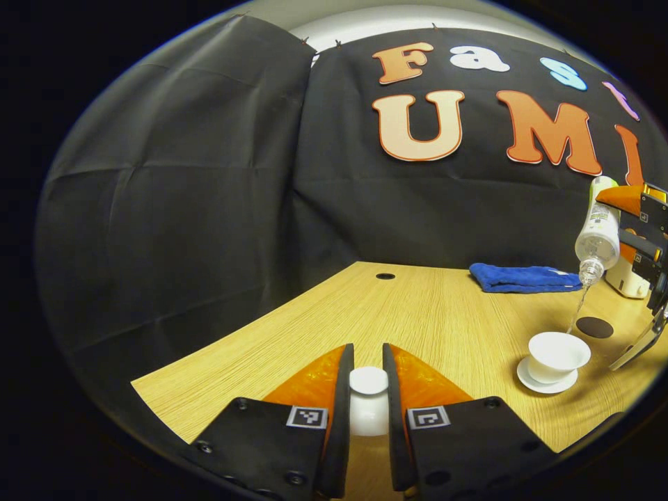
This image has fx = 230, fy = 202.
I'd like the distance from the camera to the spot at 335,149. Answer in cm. Looks like 75.6 cm.
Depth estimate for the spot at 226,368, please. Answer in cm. 23.2 cm from the camera.
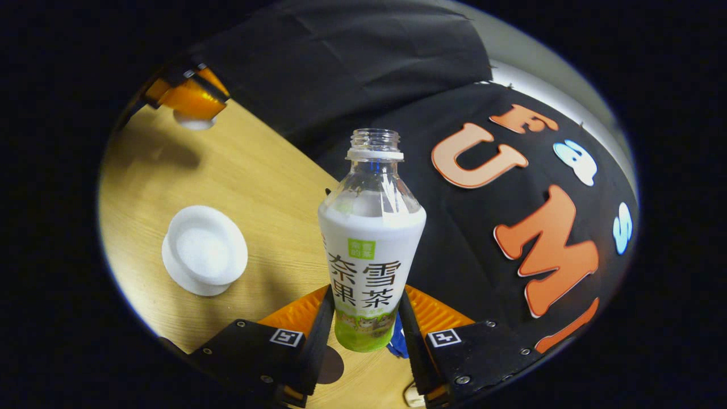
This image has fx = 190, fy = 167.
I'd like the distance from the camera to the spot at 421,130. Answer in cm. Looks like 62.2 cm.
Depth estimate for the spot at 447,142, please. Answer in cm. 56.2 cm from the camera.
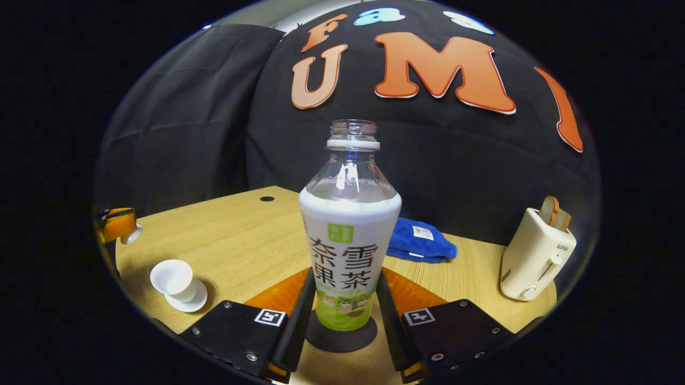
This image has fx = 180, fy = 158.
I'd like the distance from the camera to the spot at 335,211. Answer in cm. Looks like 7.3 cm.
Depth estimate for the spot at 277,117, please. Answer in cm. 58.5 cm from the camera.
